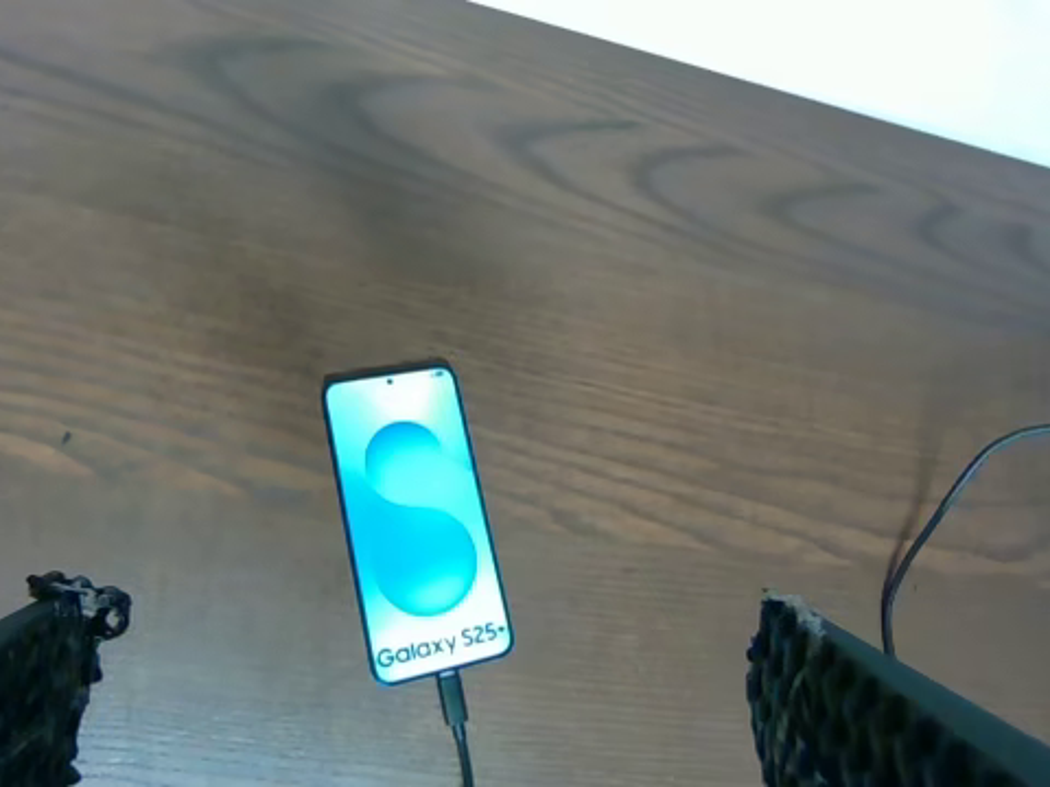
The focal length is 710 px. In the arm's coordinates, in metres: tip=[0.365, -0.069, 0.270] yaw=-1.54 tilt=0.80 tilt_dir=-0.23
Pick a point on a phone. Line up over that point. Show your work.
Phone: pixel (425, 576)
Where the gripper would land: (283, 626)
Gap right in the picture ≈ 0.070 m
Gap up in the picture ≈ 0.026 m
Picture right, in the arm's axes = (cos(yaw), sin(yaw)) = (cos(-1.54), sin(-1.54)) = (0.031, -1.000)
Picture up, in the arm's axes = (-sin(yaw), cos(yaw)) = (1.000, 0.031)
Move = gap right × picture right + gap up × picture up = 0.070 × (0.031, -1.000) + 0.026 × (1.000, 0.031) = (0.028, -0.069) m
New position = tip + move = (0.365, -0.069) + (0.028, -0.069) = (0.393, -0.138) m
Distance to move = √(0.028² + (-0.069)²) = 0.074 m
Lined up before moving (within 0.02 m)? 0.074 ≥ 0.02, so no
